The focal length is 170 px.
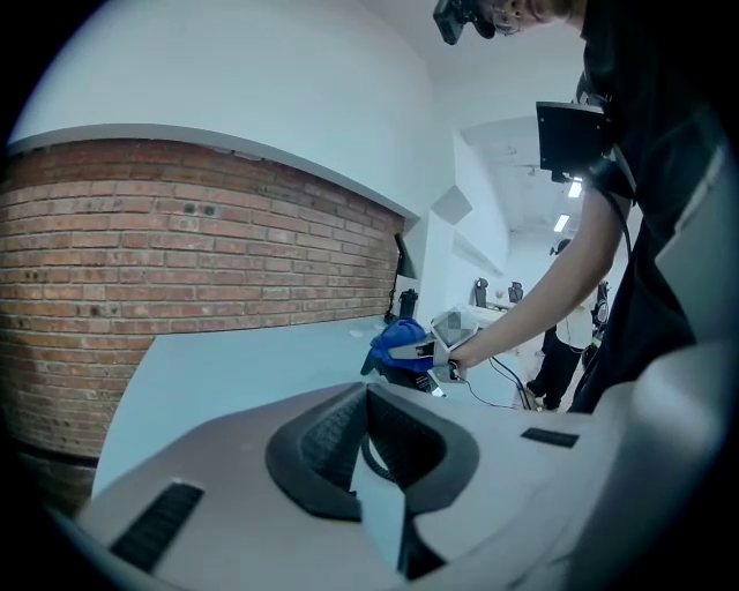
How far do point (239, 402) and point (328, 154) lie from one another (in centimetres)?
83.3

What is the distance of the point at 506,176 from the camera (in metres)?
2.255

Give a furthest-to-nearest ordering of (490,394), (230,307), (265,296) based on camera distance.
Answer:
1. (265,296)
2. (230,307)
3. (490,394)

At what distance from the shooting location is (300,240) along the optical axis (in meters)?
0.707

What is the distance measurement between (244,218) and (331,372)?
2.039ft

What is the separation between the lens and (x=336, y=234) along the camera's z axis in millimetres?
819

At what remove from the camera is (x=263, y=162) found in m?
0.527

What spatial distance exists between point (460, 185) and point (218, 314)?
1.434m

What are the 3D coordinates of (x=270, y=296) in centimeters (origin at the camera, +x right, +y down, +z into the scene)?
(-40.3, 0.8, 66.2)

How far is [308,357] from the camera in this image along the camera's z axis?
51.2 cm

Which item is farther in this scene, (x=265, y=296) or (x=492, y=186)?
(x=492, y=186)

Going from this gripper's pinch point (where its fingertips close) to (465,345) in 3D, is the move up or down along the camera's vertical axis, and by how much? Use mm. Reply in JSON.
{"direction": "down", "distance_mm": 46}

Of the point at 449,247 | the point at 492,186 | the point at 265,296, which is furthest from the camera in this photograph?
the point at 492,186

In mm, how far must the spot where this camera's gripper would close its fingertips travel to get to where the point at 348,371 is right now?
403

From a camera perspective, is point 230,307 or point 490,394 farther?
point 230,307

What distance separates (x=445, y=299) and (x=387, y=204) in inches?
33.37

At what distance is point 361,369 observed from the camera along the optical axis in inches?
18.13

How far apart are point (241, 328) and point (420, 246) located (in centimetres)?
106.4

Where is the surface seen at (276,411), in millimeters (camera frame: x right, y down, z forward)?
(-43, 54, 66)

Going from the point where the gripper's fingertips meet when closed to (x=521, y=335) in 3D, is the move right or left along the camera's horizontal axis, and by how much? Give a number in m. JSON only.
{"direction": "right", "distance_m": 0.269}

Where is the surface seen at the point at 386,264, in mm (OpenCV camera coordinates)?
(111, -187, 1096)

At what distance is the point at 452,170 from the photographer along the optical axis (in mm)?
890

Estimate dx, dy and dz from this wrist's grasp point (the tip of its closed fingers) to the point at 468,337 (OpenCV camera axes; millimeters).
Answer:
(175, 27, 182)

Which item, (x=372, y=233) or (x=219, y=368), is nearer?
(x=219, y=368)

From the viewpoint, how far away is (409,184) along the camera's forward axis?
2.952 ft

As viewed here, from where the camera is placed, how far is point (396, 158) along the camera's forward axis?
2.624 ft

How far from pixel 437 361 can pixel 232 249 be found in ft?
2.393
